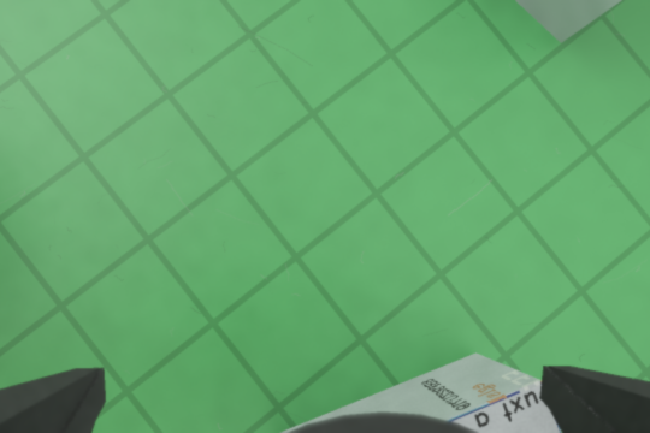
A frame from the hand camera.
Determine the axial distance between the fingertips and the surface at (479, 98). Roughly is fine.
Approx. 10 cm.
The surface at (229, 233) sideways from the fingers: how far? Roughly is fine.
Estimate: 3 cm to the left.
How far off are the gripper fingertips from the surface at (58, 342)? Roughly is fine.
About 11 cm from the surface at (58, 342).
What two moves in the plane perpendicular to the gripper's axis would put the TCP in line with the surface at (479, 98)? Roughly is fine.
Go 7 cm to the right and 7 cm up.
